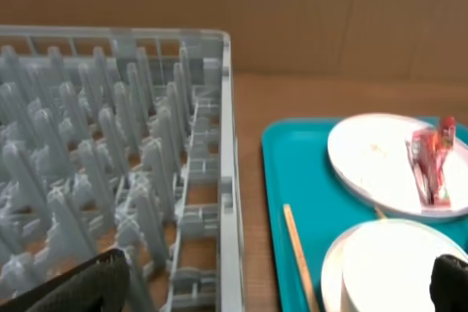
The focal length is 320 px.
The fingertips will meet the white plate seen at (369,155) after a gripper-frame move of 11.0 cm right, 10.4 cm down and 28.9 cm forward.
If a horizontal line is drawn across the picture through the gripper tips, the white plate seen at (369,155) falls above it.
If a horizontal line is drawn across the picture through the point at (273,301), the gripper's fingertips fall above it.
